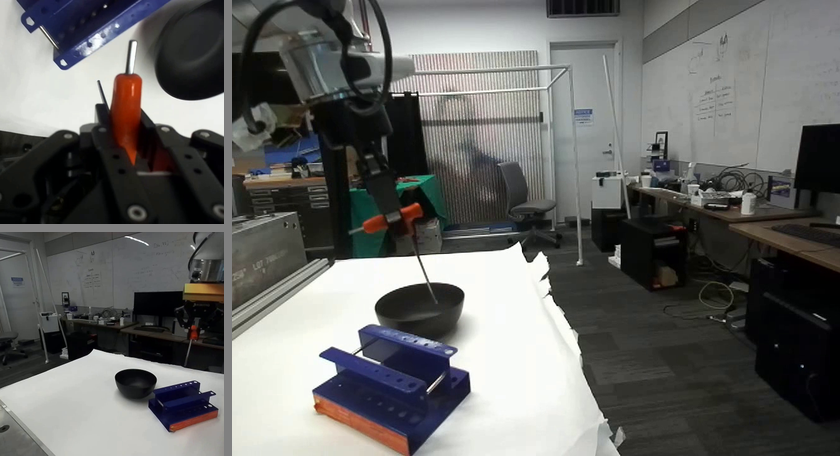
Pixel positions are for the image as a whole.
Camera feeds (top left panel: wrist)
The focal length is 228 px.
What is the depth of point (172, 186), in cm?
8.7
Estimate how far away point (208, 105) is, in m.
0.490
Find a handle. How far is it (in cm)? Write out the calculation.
Position in the image: (127, 99)
Edges: (111, 101), (140, 103)
Apparent span = sqrt((140 - 111)^2 + (103 - 101)^2) = 29 px
Actual span ≈ 1.7 cm
Depth = focal length * actual span / apparent span = 228 * 1.7 / 29 = 13.4 cm
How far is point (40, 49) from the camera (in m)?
0.391
